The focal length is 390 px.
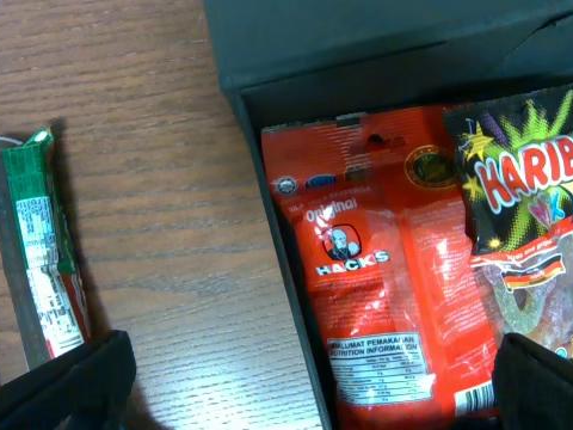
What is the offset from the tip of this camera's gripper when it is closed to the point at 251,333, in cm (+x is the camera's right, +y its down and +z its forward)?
(-2.4, 3.0, 11.4)

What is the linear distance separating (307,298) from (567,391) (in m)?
0.134

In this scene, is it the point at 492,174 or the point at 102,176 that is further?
the point at 102,176

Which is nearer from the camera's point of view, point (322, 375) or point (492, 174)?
point (492, 174)

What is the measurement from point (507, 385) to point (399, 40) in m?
0.110

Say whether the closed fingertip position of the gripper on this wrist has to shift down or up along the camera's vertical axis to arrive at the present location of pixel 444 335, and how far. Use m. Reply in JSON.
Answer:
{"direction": "down", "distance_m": 0.020}

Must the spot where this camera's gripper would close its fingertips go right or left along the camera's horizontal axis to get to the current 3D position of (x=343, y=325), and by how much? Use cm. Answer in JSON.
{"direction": "right", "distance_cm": 2.2}

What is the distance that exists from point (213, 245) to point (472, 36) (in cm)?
15.3

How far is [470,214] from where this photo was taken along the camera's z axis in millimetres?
164

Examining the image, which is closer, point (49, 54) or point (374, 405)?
point (374, 405)

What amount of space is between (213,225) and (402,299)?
0.105m

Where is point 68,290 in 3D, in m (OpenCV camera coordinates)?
(-0.106, 0.037, 0.195)

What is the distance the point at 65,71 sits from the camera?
21.4 cm

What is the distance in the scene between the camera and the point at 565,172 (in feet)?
0.604

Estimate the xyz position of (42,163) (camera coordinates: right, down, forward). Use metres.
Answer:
(-0.119, -0.025, 0.195)

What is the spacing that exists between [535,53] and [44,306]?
25.4 cm

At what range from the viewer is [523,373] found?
79mm

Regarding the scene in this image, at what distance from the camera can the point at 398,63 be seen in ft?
0.464

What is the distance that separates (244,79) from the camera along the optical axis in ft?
0.430

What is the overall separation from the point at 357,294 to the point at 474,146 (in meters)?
0.085

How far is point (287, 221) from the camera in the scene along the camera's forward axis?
0.606 ft

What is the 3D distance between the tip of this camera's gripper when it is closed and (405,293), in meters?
0.090

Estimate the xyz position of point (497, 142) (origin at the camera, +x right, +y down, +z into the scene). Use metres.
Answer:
(0.097, -0.033, 0.172)

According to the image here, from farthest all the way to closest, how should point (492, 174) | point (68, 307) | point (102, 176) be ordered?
point (102, 176)
point (68, 307)
point (492, 174)

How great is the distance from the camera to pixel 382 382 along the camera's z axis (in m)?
0.174

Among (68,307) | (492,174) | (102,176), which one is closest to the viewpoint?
(492,174)

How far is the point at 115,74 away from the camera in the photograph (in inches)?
8.40
